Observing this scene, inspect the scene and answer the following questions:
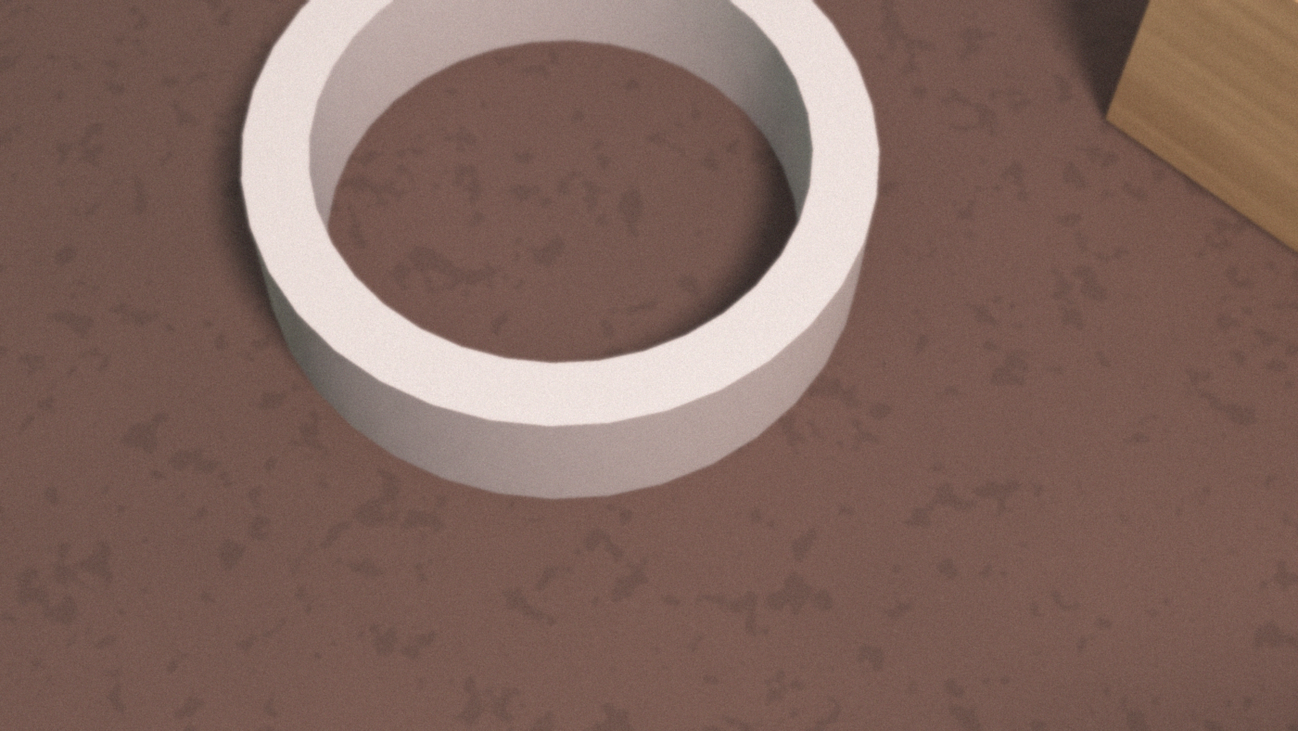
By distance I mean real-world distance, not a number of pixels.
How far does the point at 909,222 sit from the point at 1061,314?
0.094 feet

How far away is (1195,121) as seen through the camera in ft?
1.056

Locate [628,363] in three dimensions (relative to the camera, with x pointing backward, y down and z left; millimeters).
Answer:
(-287, 0, 3)

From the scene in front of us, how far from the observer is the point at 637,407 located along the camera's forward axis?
0.930 feet

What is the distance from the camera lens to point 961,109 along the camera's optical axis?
33.9 centimetres

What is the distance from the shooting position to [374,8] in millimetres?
316

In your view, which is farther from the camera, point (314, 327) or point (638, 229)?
point (638, 229)

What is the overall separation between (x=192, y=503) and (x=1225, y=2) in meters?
0.170

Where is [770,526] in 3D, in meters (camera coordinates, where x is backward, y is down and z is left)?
(-0.301, 0.024, -0.018)

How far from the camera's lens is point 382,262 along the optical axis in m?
0.322

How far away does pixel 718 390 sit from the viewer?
0.285m

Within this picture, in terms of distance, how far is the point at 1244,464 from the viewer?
30.8cm

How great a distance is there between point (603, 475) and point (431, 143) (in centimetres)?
7.0

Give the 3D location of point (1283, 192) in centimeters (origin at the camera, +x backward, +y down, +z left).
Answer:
(-31.8, -2.7, -10.0)

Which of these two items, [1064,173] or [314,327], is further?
[1064,173]

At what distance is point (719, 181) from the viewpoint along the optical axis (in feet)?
1.086

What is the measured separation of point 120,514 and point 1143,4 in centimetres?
19.2

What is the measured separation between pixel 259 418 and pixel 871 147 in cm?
10.2

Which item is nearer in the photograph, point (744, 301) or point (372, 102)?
point (744, 301)

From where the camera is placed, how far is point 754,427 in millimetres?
305
